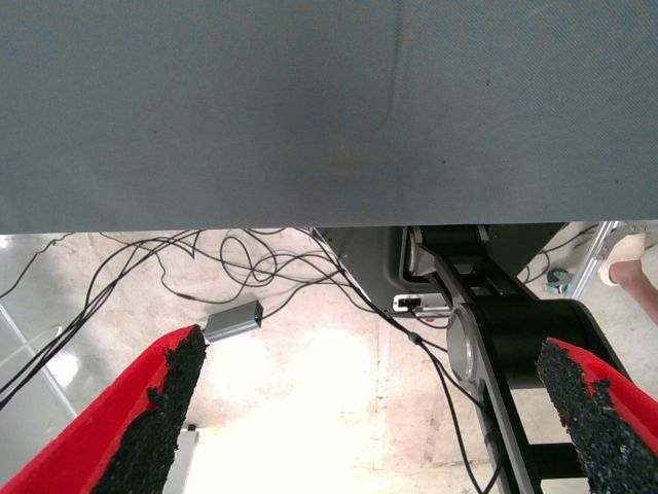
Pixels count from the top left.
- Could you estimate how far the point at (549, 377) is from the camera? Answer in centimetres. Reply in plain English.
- It's roughly 9.5 cm from the lens.
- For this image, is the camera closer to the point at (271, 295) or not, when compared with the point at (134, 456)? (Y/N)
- N
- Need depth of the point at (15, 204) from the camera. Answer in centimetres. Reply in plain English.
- The point at (15, 204) sits about 22.9 cm away.
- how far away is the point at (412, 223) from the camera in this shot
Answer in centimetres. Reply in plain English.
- Roughly 24.6 cm.
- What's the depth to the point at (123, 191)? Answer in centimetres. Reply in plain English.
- Estimated at 22.7 cm.
